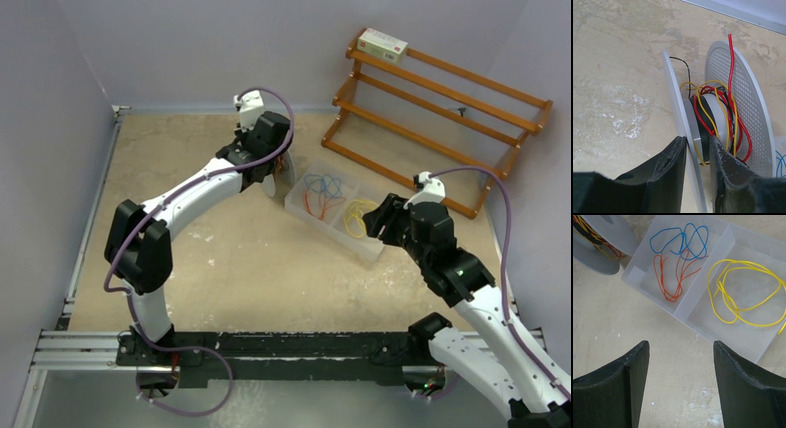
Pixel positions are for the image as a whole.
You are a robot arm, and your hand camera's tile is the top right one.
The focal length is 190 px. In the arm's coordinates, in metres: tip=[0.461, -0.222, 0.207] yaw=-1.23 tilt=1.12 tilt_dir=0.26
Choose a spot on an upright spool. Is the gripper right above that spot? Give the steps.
Upright spool: at (738, 102)
Going straight down, the gripper lands at: (697, 140)
Gap right in the image ≈ 0.043 m
Gap up in the image ≈ 0.042 m
Image right, in the arm's axes = (cos(yaw), sin(yaw)) = (cos(-1.23), sin(-1.23)) = (0.334, -0.942)
Image up, in the arm's axes = (-sin(yaw), cos(yaw)) = (0.942, 0.334)
Move = gap right * image right + gap up * image up = 0.043 * (0.334, -0.942) + 0.042 * (0.942, 0.334) = (0.054, -0.026) m
Target = tip + move = (0.461, -0.222) + (0.054, -0.026) = (0.515, -0.248) m
Distance to move = sqrt(0.054^2 + (-0.026)^2) = 0.060 m
Lined up (within 0.02 m)? 0.060 >= 0.02, so no
